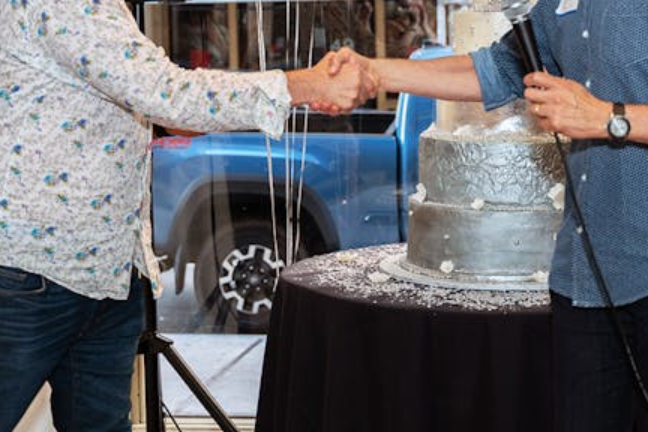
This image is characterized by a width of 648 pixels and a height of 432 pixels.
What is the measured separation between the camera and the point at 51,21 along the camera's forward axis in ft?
7.15

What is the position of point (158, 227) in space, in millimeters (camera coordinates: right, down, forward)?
(-519, 34, 4242)

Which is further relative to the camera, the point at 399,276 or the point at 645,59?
the point at 399,276

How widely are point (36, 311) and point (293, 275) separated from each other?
3.41ft

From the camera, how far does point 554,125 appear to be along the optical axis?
2.07m

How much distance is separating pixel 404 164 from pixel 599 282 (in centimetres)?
193

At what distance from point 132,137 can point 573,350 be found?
2.76ft

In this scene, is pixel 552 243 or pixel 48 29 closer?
pixel 48 29

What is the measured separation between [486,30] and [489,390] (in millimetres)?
825

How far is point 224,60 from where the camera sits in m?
4.12

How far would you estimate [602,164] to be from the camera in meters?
2.19

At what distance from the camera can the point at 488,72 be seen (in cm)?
255

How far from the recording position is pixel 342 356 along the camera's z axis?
9.55 feet

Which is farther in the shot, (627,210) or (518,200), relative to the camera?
(518,200)

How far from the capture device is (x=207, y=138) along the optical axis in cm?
415

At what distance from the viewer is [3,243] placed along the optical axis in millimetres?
2234

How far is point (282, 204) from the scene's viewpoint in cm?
412

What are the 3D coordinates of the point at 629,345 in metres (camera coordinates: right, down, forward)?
(0.50, 0.21, 2.22)

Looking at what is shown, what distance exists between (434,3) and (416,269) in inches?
43.2

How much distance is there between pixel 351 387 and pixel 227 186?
54.1 inches

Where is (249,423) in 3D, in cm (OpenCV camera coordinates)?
(-22, 63, 414)
